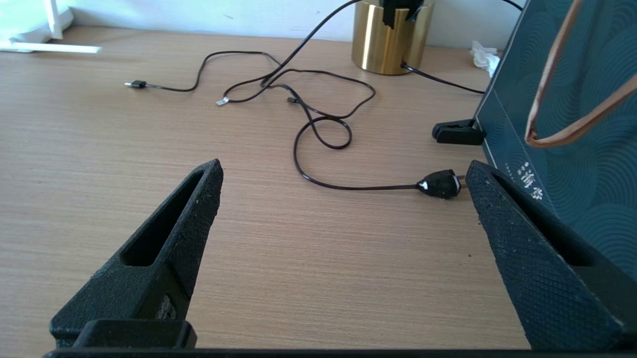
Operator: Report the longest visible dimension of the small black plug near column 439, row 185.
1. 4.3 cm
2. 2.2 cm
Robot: 1. 4.3 cm
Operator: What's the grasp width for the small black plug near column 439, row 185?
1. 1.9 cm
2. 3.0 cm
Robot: 2. 3.0 cm
